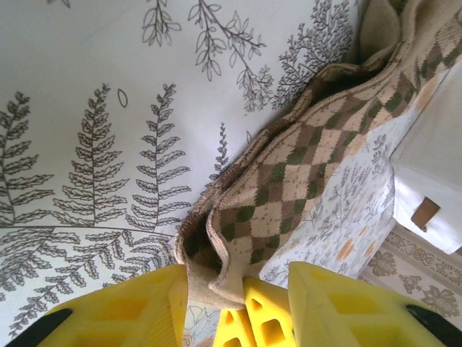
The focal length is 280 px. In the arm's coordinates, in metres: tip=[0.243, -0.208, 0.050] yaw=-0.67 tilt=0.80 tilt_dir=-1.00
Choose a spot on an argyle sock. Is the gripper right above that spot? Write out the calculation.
Argyle sock: pixel (289, 188)
Where the gripper would land: (174, 218)
Gap right in the picture ≈ 0.063 m
Gap up in the picture ≈ -0.017 m, after correcting for the viewing angle (in raw pixels, the point is above the landing spot)
Picture right, in the arm's axes = (cos(yaw), sin(yaw)) = (cos(-0.67), sin(-0.67)) = (0.784, -0.621)
Picture up, in the arm's axes = (-sin(yaw), cos(yaw)) = (0.621, 0.784)
Move = gap right × picture right + gap up × picture up = 0.063 × (0.784, -0.621) + (-0.017) × (0.621, 0.784) = (0.039, -0.052) m
New position = tip + move = (0.243, -0.208) + (0.039, -0.052) = (0.282, -0.260) m
Distance to move = √(0.039² + (-0.052)²) = 0.065 m
Lined up (within 0.02 m)? 0.065 ≥ 0.02, so no
